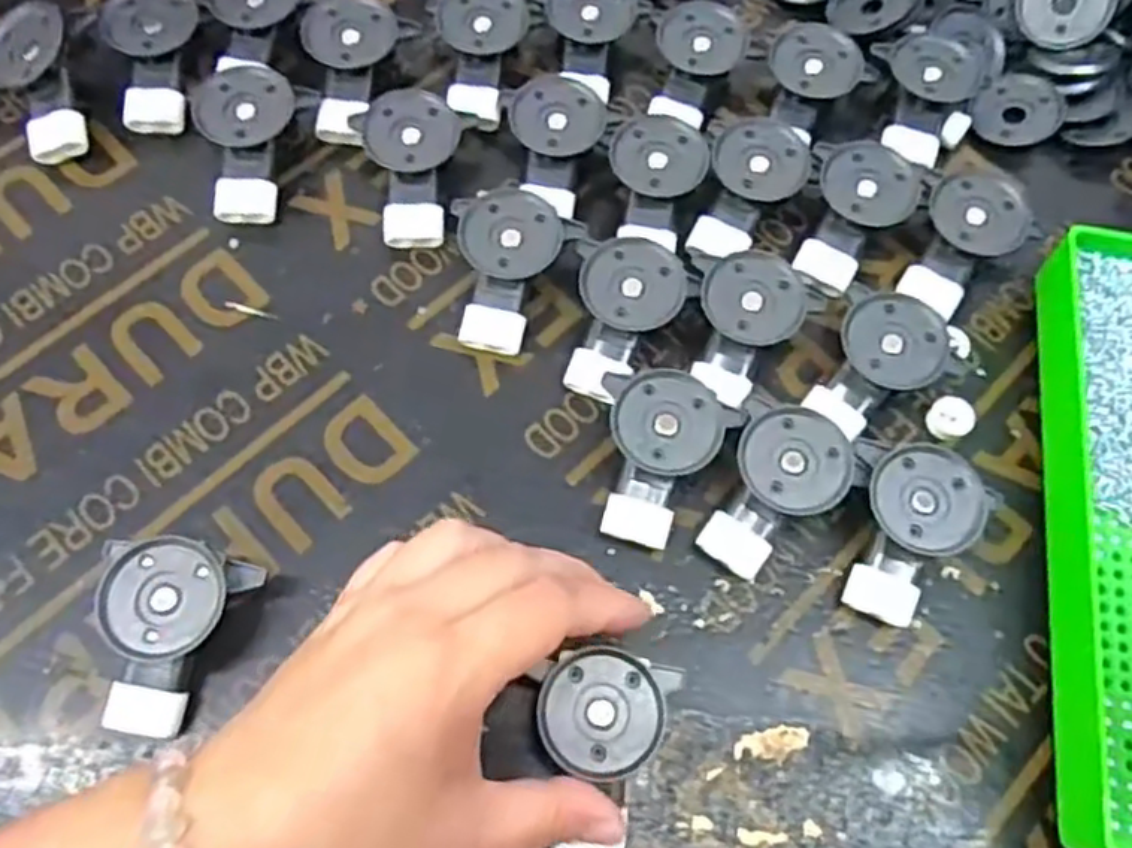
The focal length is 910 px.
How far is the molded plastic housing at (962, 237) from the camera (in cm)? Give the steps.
Edge pixels: (1005, 175), (928, 306)
True span ≈ 6.9 cm
Span in the image = √((1005 − 928)² + (306 − 175)²) = 152 px
Distance from the camera = focal length × true span ÷ span in the image = 910 × 6.9 ÷ 152 = 41.3 cm
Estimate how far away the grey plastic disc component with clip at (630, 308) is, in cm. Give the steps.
Edge pixels: (663, 246), (563, 383)
True span ≈ 7.2 cm
Span in the image = √((663 − 563)² + (383 − 246)²) = 170 px
Distance from the camera = focal length × true span ÷ span in the image = 910 × 7.2 ÷ 170 = 38.5 cm
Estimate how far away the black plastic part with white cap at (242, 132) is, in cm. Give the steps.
Edge pixels: (242, 63), (242, 224)
True span ≈ 7.3 cm
Span in the image = 224 − 63 = 161 px
Distance from the camera = focal length × true span ÷ span in the image = 910 × 7.3 ÷ 161 = 41.3 cm
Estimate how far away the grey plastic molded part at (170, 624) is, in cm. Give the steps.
Edge pixels: (172, 535), (172, 739)
True span ≈ 7.3 cm
Span in the image = 739 − 535 = 204 px
Distance from the camera = focal length × true span ÷ span in the image = 910 × 7.3 ÷ 204 = 32.6 cm
